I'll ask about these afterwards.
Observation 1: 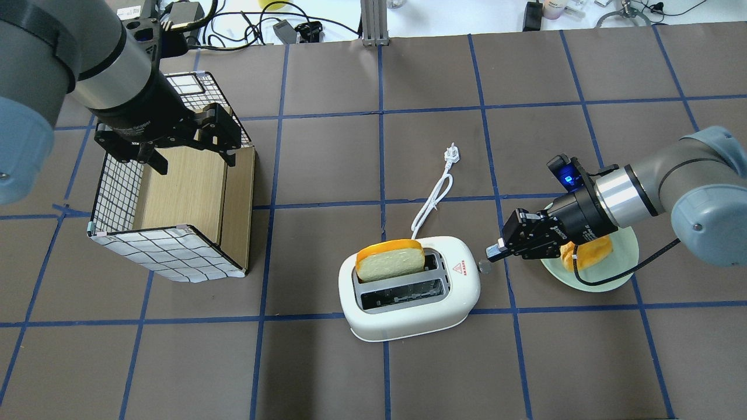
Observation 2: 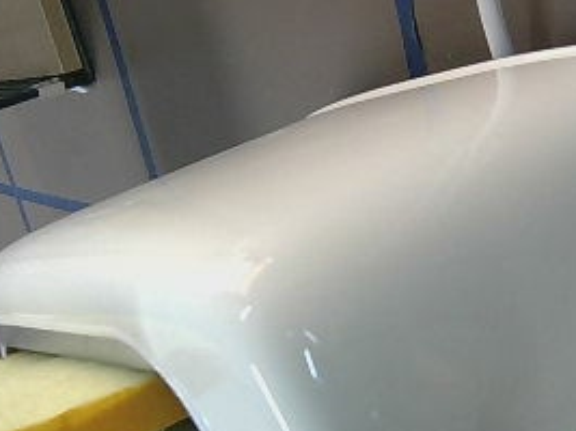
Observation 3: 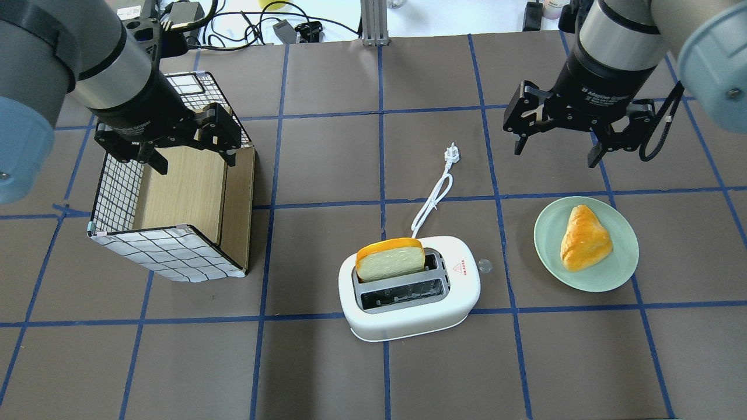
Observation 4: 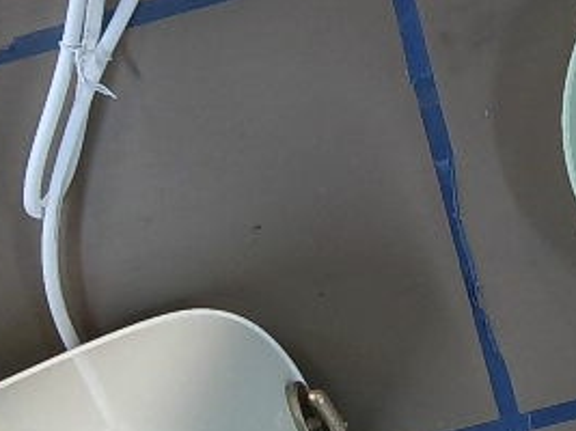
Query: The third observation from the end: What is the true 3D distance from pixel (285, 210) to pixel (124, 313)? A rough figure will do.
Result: 42mm
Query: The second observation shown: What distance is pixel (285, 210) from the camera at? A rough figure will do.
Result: 211mm
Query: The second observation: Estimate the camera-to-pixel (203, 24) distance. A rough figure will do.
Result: 471mm
